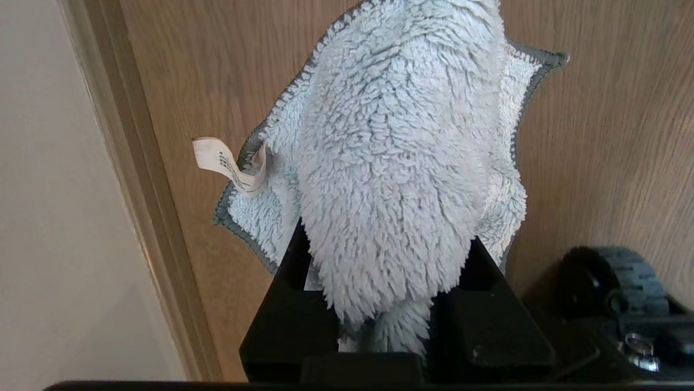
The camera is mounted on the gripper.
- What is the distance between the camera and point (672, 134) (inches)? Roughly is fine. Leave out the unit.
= 18
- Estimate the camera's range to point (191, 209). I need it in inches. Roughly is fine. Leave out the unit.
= 20
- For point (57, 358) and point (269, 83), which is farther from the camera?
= point (269, 83)
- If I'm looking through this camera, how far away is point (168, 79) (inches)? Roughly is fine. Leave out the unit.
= 17
